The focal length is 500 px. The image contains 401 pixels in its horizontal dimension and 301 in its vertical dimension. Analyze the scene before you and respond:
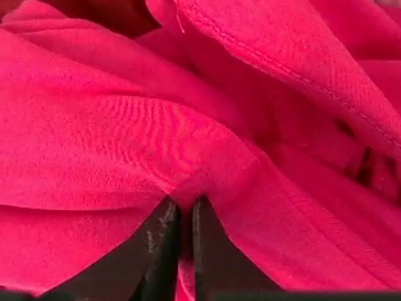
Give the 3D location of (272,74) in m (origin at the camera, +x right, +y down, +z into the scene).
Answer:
(0.018, -0.019, 0.129)

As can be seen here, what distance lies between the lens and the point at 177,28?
0.15 metres

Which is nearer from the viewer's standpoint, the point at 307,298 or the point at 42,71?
the point at 307,298

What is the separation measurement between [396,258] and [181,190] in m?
0.07

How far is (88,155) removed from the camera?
0.14m

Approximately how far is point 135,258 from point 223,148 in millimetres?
48

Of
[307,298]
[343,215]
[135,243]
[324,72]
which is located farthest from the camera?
[343,215]

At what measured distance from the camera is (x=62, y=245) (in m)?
0.14

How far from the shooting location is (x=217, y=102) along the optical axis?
0.15 meters

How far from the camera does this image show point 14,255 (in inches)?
5.52

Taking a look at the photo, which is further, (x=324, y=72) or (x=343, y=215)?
(x=343, y=215)

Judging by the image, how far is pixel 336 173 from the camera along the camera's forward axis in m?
0.15

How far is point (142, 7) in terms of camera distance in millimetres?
174

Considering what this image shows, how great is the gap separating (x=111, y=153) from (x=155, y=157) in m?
0.01

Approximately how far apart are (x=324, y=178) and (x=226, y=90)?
4.0cm

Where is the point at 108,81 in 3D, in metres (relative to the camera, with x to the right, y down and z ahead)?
(-0.026, -0.020, 0.144)

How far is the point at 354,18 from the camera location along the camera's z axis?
0.15 metres

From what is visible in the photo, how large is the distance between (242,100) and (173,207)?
0.04 metres

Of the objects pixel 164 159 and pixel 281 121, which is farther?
pixel 281 121

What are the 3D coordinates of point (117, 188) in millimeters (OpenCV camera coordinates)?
(-23, 10, 137)

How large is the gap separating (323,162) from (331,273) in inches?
1.33

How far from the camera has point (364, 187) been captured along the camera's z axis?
15.3 cm

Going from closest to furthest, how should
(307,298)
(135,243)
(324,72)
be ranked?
(307,298)
(135,243)
(324,72)
